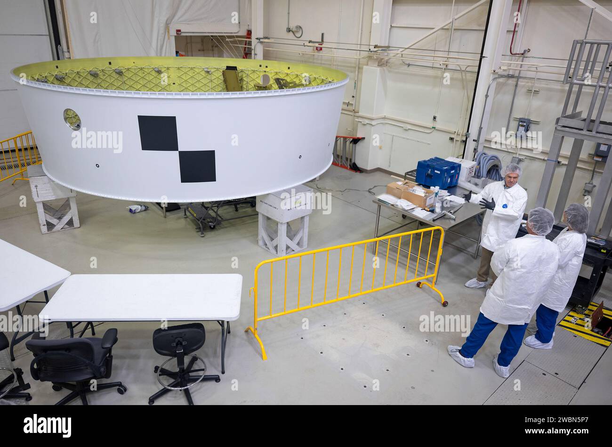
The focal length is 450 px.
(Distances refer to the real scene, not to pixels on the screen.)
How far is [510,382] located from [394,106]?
6.14 metres

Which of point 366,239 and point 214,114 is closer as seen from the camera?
point 214,114

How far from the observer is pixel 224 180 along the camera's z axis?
5055 millimetres

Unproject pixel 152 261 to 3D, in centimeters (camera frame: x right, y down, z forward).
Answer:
(-201, 49, 583)

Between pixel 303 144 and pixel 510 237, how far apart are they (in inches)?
104

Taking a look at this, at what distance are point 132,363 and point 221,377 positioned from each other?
86cm

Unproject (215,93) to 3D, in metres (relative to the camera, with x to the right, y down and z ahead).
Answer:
(-0.89, -1.29, 4.39)

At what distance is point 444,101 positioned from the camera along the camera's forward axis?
26.5 feet

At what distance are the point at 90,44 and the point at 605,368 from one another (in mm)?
10018

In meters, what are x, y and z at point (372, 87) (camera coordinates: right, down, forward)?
(1.32, -2.68, 8.80)

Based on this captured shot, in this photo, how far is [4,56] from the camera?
872 centimetres

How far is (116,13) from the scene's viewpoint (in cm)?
911

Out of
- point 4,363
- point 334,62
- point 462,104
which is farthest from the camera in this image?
point 334,62

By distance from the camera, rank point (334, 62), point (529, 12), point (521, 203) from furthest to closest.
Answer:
point (334, 62), point (529, 12), point (521, 203)

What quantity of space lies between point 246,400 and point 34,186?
4.29 meters

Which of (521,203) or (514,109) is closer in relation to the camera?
(521,203)

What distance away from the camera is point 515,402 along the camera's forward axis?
12.9ft

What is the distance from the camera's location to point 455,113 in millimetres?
7949

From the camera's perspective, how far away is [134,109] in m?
4.45

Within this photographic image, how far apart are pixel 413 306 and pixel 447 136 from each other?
163 inches

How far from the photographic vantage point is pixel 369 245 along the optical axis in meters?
6.48

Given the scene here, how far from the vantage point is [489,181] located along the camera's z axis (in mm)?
6434

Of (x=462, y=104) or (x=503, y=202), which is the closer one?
(x=503, y=202)
